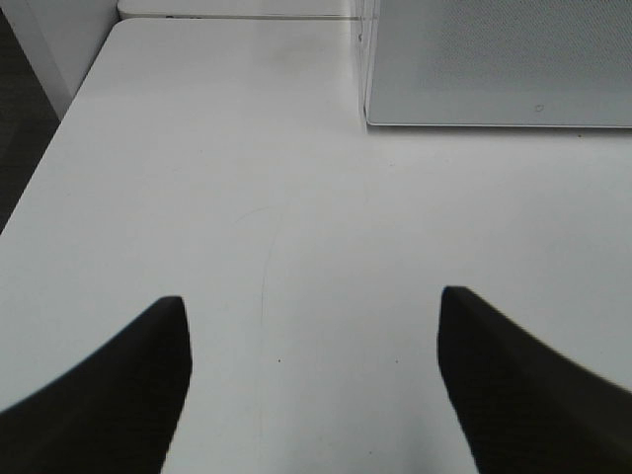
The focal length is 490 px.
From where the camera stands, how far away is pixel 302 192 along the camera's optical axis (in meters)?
0.49

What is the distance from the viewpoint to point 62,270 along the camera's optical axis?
0.43 metres

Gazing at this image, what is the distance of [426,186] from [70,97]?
425 mm

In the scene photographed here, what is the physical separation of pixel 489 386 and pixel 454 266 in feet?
1.14

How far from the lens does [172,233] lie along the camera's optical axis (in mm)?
455

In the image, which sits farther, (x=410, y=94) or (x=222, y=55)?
(x=222, y=55)

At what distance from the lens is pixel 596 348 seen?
0.38m

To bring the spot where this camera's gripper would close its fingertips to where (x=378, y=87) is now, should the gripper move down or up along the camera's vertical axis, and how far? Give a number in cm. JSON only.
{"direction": "up", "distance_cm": 15.8}

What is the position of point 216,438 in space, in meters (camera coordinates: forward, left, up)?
(0.340, 0.067, -0.154)

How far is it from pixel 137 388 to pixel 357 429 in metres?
0.29

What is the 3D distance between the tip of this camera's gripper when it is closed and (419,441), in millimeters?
260

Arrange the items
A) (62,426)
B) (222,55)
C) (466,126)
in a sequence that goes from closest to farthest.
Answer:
(62,426) → (466,126) → (222,55)

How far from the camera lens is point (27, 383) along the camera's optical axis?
1.192 feet

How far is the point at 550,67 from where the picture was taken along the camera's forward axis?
46.1 centimetres

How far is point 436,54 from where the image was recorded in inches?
17.66

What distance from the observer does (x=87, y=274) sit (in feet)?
1.40

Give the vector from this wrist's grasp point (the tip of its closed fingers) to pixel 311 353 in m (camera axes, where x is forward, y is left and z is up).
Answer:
(0.258, 0.002, -0.075)

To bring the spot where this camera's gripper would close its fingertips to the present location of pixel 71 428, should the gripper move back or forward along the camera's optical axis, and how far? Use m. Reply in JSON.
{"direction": "back", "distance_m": 0.053}

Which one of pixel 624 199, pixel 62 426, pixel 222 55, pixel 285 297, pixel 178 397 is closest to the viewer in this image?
pixel 62 426

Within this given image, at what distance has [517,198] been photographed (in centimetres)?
47.5

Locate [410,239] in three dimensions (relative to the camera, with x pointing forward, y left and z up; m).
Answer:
(0.447, -0.088, -0.022)

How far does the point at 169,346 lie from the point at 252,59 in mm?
581

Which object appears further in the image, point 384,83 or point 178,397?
point 384,83

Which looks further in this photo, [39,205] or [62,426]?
[39,205]

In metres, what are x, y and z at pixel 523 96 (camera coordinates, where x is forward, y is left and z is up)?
(0.489, -0.209, 0.119)

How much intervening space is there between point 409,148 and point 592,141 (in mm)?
194

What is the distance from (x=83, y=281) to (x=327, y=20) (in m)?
0.48
